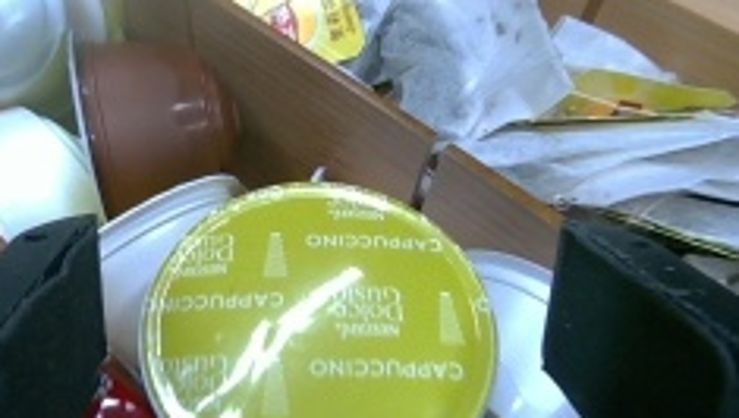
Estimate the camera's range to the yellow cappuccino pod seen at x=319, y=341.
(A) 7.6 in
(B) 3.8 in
B
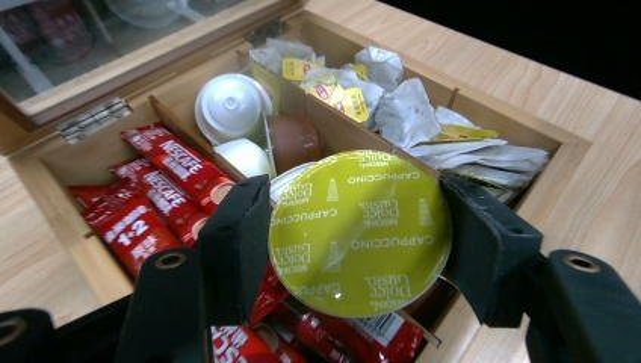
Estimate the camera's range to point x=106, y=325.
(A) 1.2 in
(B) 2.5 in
B
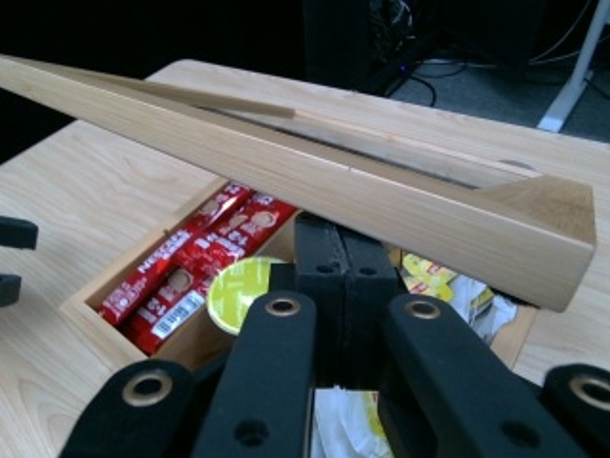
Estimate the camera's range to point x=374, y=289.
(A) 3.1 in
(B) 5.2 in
A
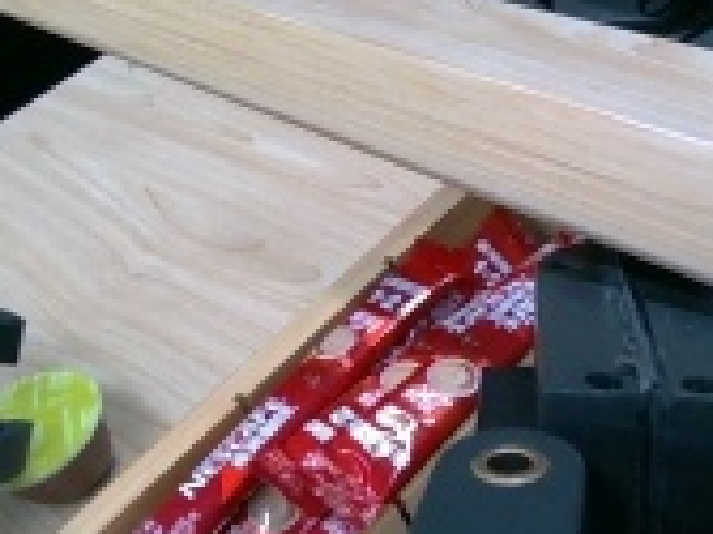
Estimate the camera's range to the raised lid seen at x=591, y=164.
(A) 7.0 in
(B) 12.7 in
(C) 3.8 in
C
